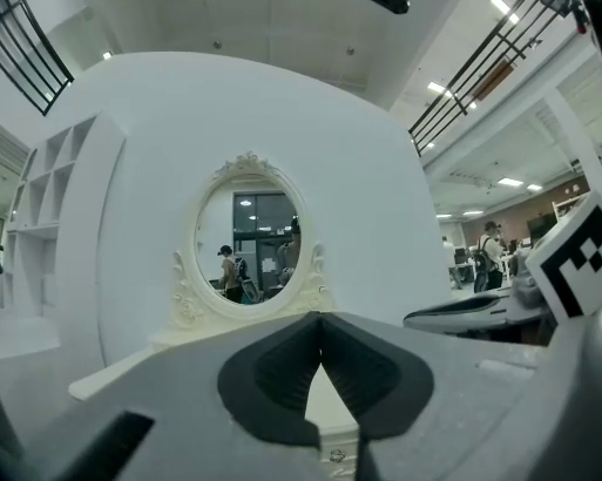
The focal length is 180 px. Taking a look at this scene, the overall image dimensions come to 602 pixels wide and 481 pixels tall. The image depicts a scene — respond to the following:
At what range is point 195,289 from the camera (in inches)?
24.77

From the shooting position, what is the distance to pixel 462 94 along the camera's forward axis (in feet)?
5.493

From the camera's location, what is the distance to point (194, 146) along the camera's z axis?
2.481 ft

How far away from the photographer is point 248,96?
0.851 metres

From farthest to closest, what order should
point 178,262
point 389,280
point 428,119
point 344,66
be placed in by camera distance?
1. point 344,66
2. point 428,119
3. point 389,280
4. point 178,262

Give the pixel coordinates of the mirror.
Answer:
[255, 241]

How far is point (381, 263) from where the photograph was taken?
28.98 inches

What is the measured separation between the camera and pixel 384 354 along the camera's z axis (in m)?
0.061

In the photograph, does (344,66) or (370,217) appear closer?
(370,217)

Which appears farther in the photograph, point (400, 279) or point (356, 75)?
point (356, 75)

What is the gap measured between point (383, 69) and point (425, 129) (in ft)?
6.168

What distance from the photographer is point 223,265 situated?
698mm

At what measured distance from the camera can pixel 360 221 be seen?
767 mm

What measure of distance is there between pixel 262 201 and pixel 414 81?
16.785ft

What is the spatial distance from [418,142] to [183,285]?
13.441 ft

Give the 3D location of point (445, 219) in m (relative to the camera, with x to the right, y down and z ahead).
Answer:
(4.385, -0.566, 4.369)

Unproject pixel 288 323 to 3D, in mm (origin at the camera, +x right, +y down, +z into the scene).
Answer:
(-8, 48, 99)

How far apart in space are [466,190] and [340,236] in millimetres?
4462
